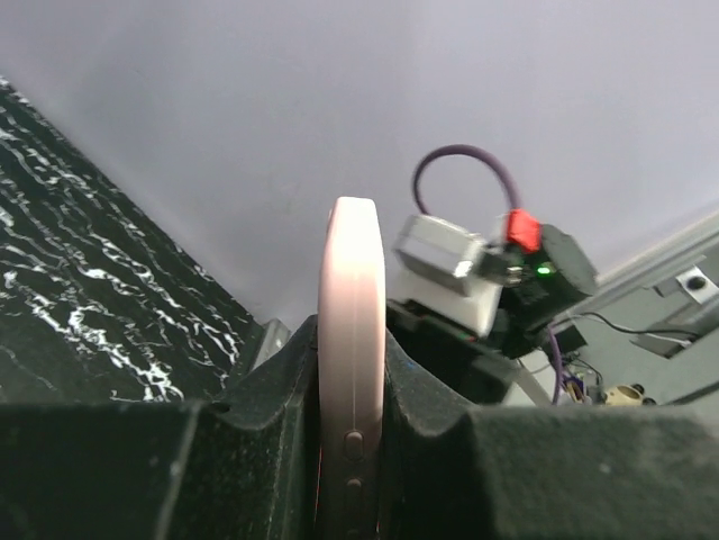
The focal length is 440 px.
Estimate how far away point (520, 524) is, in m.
0.03
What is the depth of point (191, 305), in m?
0.68
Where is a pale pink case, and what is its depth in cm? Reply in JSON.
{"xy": [351, 309], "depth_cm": 8.7}
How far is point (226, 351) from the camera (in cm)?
68.8
